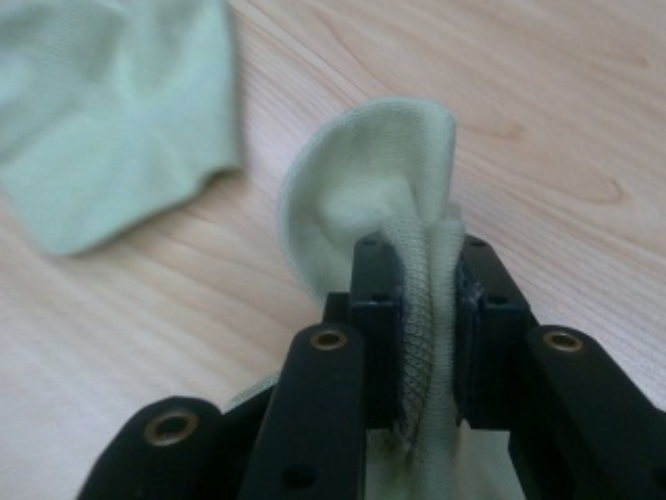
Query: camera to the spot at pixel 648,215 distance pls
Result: approx. 0.150 meters
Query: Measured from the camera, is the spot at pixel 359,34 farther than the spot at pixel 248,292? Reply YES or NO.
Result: YES
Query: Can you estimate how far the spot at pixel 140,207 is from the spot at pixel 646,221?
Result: approx. 0.172 meters
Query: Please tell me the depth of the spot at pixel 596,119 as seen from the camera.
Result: approx. 0.165 meters
